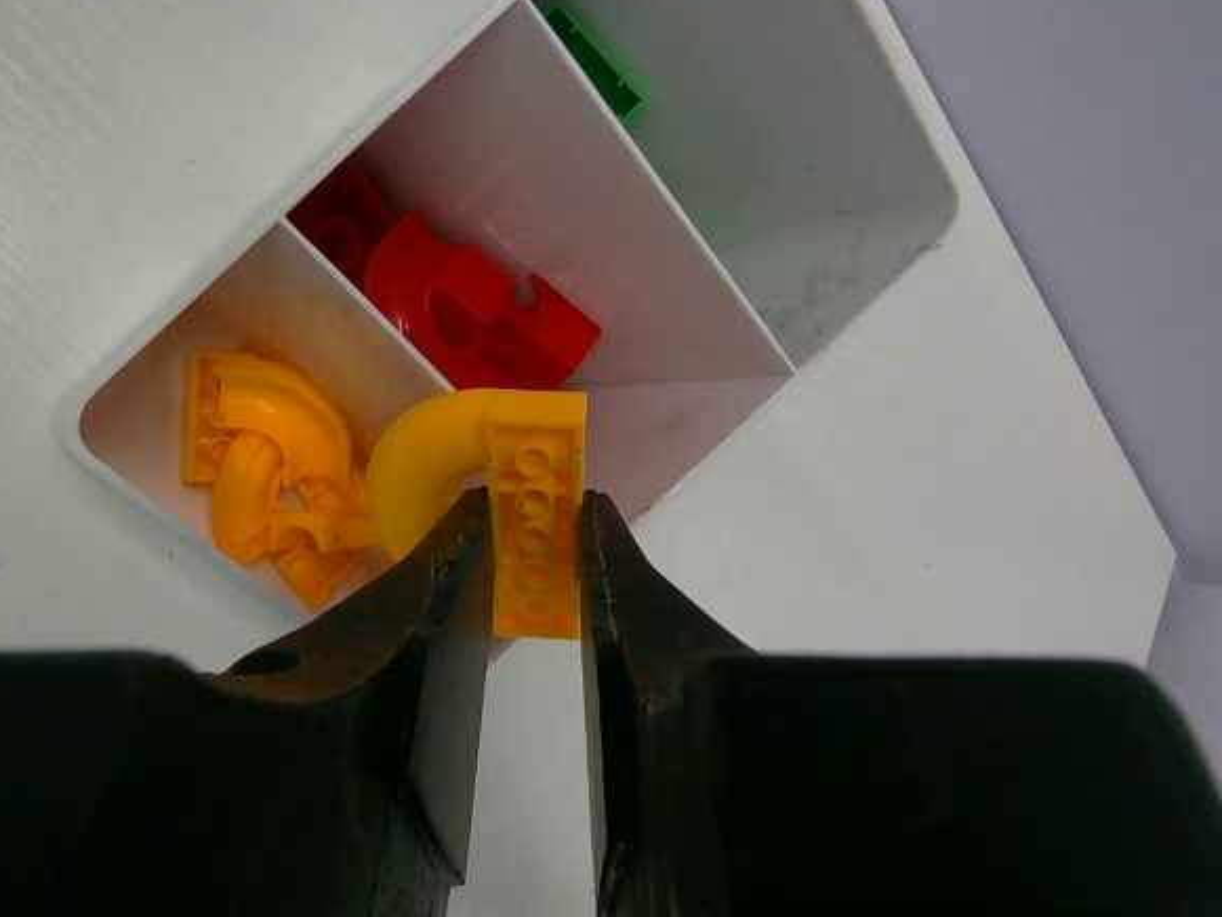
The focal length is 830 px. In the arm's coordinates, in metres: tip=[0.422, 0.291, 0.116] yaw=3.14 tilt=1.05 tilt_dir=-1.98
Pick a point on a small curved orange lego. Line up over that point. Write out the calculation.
Small curved orange lego: pixel (522, 438)
Going straight down, the gripper lands at: (371, 490)
Gap right in the image ≈ -0.010 m, after correcting for the viewing angle (in raw pixels, the point is right of the landing spot)
Gap up in the image ≈ 0.013 m
Image right, in the arm's axes = (cos(yaw), sin(yaw)) = (cos(3.14), sin(3.14)) = (-1.000, 0.002)
Image up, in the arm's axes = (-sin(yaw), cos(yaw)) = (-0.002, -1.000)
Move = gap right × image right + gap up × image up = -0.010 × (-1.000, 0.002) + 0.013 × (-0.002, -1.000) = (0.010, -0.013) m
New position = tip + move = (0.422, 0.291) + (0.010, -0.013) = (0.432, 0.278) m
Distance to move = √(0.010² + (-0.013)²) = 0.016 m
Lined up before moving (within 0.02 m)? 0.016 < 0.02, so yes
